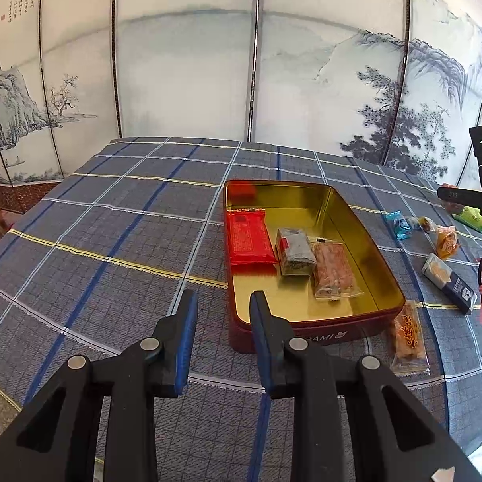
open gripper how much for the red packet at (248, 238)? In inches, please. Roughly 2.1 inches.
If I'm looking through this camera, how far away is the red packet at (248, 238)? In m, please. I'd say 0.308 meters.
